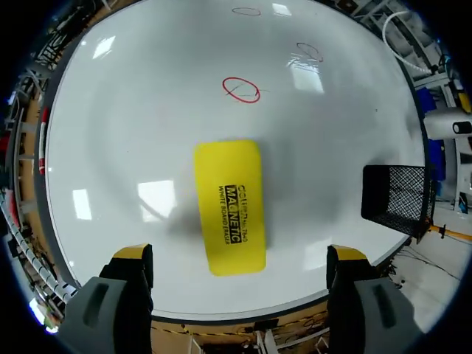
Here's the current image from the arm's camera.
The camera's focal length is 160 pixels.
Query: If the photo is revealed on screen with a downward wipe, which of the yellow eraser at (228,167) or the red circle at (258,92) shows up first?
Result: the red circle
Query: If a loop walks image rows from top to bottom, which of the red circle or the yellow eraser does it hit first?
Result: the red circle
